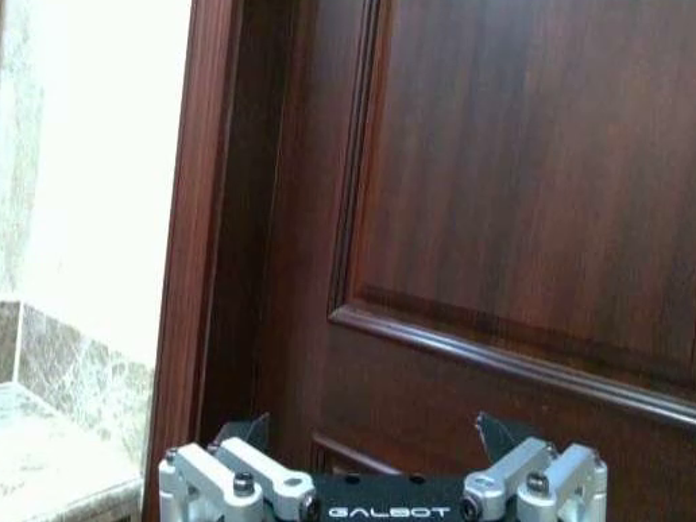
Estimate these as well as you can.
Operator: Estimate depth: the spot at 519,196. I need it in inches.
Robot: 19.2
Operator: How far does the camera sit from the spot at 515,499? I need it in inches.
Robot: 5.5
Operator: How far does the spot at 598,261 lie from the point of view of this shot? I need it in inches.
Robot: 17.5
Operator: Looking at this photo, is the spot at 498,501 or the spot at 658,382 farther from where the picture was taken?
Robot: spot at 658,382
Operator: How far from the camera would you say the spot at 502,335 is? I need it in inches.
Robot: 19.2
